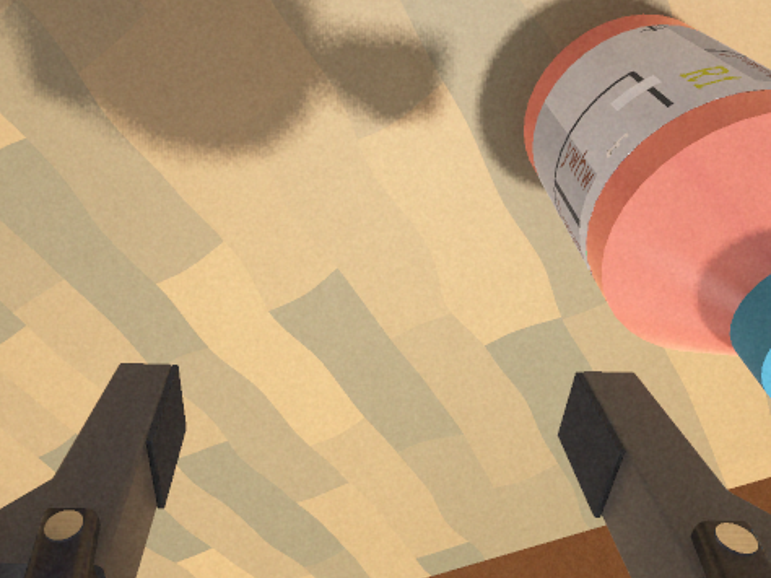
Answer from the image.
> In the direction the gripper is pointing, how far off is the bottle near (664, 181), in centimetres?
4.6 centimetres
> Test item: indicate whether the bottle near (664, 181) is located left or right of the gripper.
right
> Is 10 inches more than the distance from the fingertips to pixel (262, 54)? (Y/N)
Y
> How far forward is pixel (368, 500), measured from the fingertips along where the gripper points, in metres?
0.159 metres
